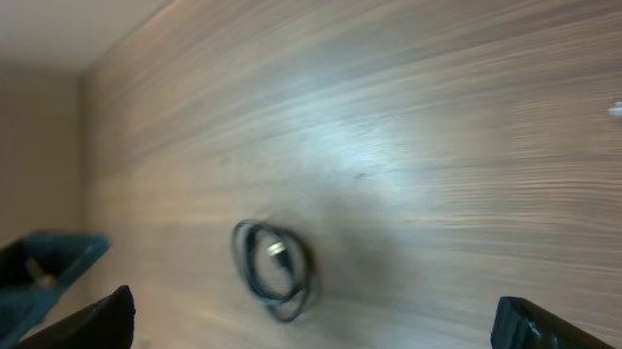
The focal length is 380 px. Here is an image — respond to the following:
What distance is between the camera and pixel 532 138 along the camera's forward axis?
0.285 m

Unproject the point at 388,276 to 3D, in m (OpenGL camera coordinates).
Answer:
(0.077, -0.100, -0.374)

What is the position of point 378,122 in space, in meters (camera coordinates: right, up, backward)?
(0.067, 0.052, -0.380)

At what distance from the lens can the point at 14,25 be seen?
0.719 meters

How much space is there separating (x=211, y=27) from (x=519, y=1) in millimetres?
432

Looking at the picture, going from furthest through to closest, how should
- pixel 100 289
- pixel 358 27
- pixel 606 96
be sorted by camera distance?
pixel 100 289 > pixel 358 27 > pixel 606 96

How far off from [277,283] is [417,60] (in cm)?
31.1

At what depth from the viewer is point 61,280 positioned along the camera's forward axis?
375 millimetres

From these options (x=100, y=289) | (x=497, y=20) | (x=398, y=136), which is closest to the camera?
(x=497, y=20)

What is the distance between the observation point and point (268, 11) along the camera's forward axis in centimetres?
49.0

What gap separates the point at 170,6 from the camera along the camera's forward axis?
665 millimetres

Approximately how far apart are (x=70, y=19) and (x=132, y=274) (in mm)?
505

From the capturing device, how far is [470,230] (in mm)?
318

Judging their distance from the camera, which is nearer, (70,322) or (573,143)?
(70,322)

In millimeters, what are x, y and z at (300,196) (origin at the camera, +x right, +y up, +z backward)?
(-12, -26, -455)

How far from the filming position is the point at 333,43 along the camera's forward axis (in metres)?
0.417

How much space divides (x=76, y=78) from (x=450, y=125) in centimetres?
100.2

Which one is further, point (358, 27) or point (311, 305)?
point (311, 305)

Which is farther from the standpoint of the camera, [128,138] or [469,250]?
[128,138]

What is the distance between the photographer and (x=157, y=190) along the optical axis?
708mm

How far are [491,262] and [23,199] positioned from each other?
100.9 cm

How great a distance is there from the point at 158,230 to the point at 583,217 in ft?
2.136

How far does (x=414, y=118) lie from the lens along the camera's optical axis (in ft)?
1.156
